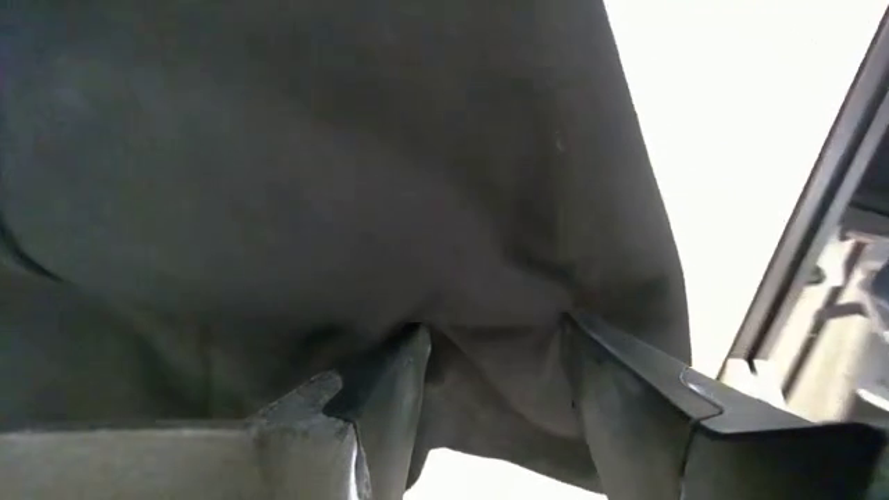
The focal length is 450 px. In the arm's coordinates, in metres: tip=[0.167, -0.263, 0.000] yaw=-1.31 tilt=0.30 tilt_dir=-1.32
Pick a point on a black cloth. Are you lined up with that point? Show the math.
Black cloth: pixel (485, 353)
Going straight down, the gripper lands at: (490, 332)
Error right in the picture ~ -0.003 m
Error up in the picture ~ -0.003 m
Picture right, in the arm's axes = (cos(yaw), sin(yaw)) = (cos(-1.31), sin(-1.31)) = (0.258, -0.966)
Picture up, in the arm's axes = (-sin(yaw), cos(yaw)) = (0.966, 0.258)
Move = error right * picture right + error up * picture up = -0.003 * (0.258, -0.966) + (-0.003) * (0.966, 0.258) = (-0.004, 0.002) m
Goal = tip + move = (0.167, -0.263) + (-0.004, 0.002) = (0.163, -0.261) m
Distance to move = sqrt((-0.004)**2 + 0.002**2) = 0.004 m
Lined up (within 0.02 m)? 0.004 < 0.02, so yes
